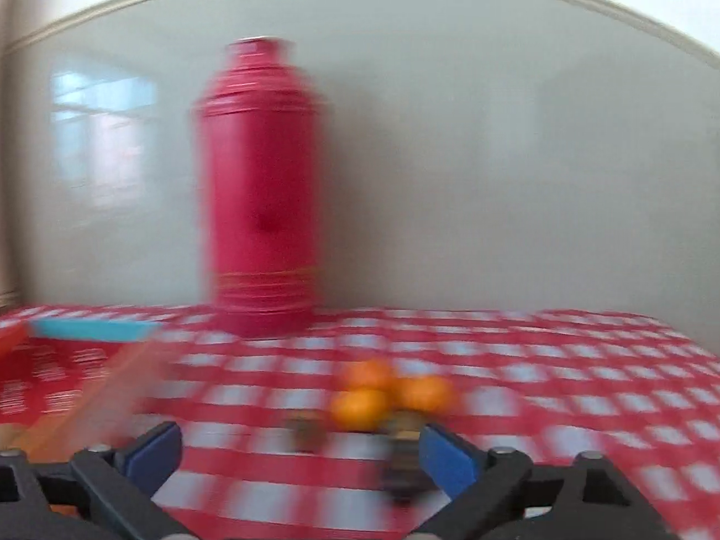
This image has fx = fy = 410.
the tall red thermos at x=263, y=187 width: 0.14 m
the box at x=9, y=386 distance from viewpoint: 0.33 m
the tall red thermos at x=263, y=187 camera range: 0.42 m
